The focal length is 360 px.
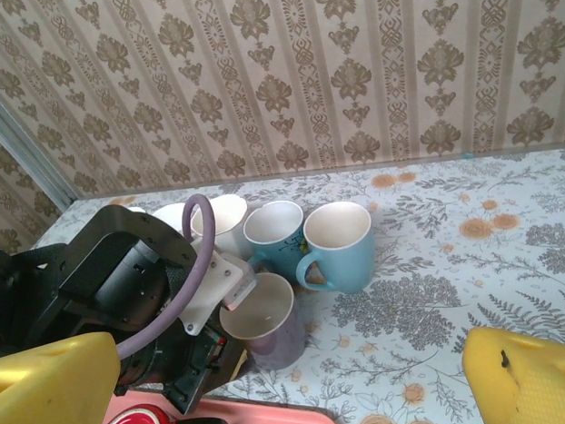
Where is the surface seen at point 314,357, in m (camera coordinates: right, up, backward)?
(0.038, -0.173, -0.421)

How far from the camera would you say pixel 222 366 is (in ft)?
1.062

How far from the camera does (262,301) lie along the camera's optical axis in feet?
1.407

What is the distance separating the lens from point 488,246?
18.43 inches

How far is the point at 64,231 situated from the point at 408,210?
743 millimetres

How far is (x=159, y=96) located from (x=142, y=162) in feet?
0.631

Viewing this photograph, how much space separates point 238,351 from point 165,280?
15.2 cm

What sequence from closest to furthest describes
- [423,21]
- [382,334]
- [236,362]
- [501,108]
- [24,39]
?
[236,362], [382,334], [423,21], [501,108], [24,39]

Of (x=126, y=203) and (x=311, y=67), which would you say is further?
(x=126, y=203)

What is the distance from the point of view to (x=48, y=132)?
0.827 meters

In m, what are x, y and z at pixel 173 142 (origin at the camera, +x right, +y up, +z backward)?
(-0.239, 0.150, -0.775)

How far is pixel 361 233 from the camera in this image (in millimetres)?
442

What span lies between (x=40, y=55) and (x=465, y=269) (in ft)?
2.770

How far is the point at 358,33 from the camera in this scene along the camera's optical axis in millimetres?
553

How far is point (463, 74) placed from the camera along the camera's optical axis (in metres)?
0.562

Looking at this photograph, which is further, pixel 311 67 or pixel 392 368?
pixel 311 67

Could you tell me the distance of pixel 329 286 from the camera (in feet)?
1.510

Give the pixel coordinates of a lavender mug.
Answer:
(265,326)
